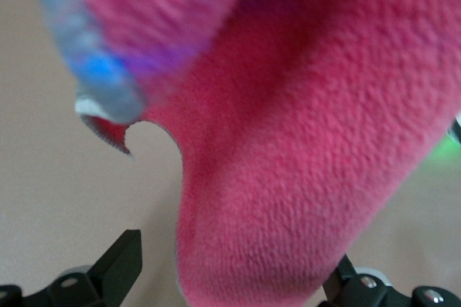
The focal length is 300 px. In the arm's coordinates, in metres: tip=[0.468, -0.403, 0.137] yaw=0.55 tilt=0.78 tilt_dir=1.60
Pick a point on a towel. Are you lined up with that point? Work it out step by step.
Towel: pixel (305, 65)
Where the gripper would land if lowered straight down: (231, 238)
Error right in the picture: about -0.019 m, ignoring height (the point only appears right of the landing spot because of the viewpoint)
Error up in the picture: about 0.030 m
Picture right, in the arm's axes = (cos(yaw), sin(yaw)) = (cos(0.55), sin(0.55)) = (0.853, 0.523)
Picture up, in the arm's axes = (-sin(yaw), cos(yaw)) = (-0.523, 0.853)
Move = error right * picture right + error up * picture up = -0.019 * (0.853, 0.523) + 0.030 * (-0.523, 0.853) = (-0.032, 0.016) m
Goal = tip + move = (0.468, -0.403) + (-0.032, 0.016) = (0.436, -0.387) m
Distance to move = sqrt((-0.032)^2 + 0.016^2) = 0.036 m
Lined up (within 0.02 m)? 0.036 >= 0.02, so no
